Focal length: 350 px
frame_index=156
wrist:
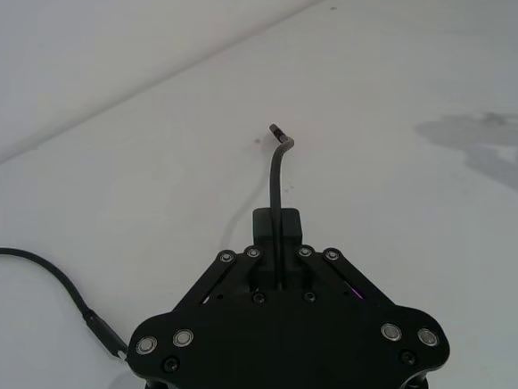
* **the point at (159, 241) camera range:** 31.3 cm
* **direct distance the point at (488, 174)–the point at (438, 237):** 8.5 cm
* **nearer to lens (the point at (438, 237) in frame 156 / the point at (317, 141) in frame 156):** the point at (438, 237) in frame 156
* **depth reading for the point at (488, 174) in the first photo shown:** 30.3 cm
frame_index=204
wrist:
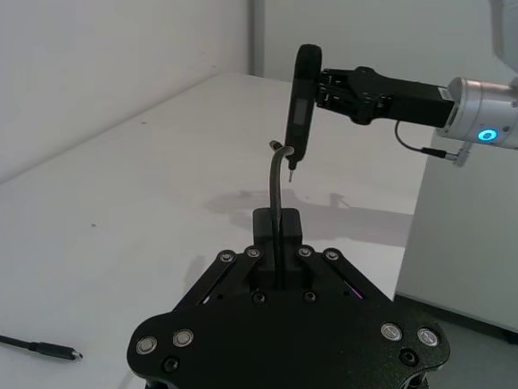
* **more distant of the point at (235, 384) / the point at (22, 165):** the point at (22, 165)
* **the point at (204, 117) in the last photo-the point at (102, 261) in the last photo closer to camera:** the point at (102, 261) in the last photo
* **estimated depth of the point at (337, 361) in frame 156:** 9.4 cm
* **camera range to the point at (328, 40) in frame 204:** 87.2 cm
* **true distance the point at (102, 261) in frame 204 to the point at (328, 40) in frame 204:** 75.2 cm
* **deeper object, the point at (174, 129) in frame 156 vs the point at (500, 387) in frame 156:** the point at (174, 129) in frame 156
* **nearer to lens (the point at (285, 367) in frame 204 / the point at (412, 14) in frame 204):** the point at (285, 367) in frame 204
